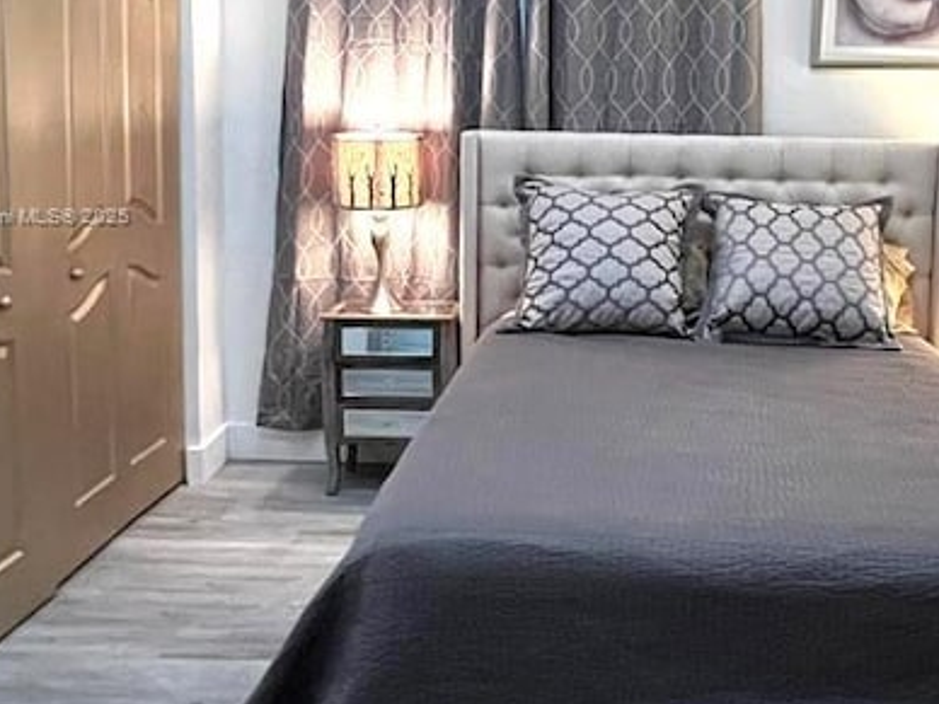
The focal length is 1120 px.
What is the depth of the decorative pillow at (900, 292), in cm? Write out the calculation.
Edge pixels: (897, 242), (901, 332)
Real size ≈ 28.6 cm
Size in pixels = √((901 - 897)² + (332 - 242)²) = 90 px
Distance = focal length × real size / size in pixels = 1120 × 28.6 / 90 = 355.9 cm
